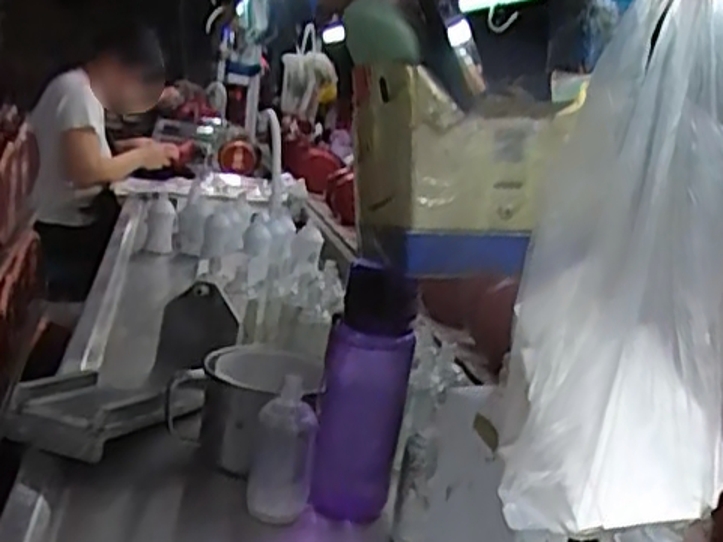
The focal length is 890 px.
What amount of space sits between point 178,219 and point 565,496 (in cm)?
143.6

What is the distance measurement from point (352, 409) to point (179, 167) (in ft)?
5.952

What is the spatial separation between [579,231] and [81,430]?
50.3 cm

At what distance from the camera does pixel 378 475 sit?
81.7cm

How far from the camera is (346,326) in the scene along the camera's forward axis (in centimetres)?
77.8

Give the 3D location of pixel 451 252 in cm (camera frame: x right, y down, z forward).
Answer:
(6.2, -1.2, 61.0)

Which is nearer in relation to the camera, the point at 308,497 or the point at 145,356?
the point at 308,497

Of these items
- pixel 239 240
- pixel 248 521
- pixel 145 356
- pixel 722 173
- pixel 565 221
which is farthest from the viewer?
pixel 239 240

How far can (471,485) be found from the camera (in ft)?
2.077

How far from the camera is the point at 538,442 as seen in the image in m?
0.467

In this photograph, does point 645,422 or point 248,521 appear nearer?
point 645,422

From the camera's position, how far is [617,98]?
1.633 ft

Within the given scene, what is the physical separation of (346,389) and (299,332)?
30.0 centimetres

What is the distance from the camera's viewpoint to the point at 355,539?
30.37 inches

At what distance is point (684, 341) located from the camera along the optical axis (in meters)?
0.502

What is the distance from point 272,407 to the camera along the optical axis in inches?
30.86

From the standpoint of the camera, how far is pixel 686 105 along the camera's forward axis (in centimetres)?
47.3

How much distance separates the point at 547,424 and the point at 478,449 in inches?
6.24

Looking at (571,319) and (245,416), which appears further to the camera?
(245,416)

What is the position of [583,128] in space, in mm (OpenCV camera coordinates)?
(131, -84, 518)

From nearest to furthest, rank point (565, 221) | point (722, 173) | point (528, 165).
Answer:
point (722, 173), point (565, 221), point (528, 165)

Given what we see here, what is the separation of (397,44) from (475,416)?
0.857 ft

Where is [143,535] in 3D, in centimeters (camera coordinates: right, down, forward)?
(-18.3, 22.2, 76.9)
